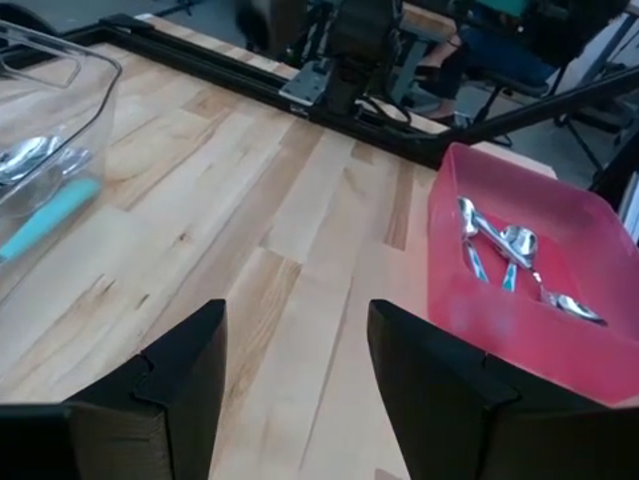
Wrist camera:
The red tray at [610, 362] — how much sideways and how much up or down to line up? right: 247 mm, down: 133 mm
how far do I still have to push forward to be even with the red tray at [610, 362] 169 mm
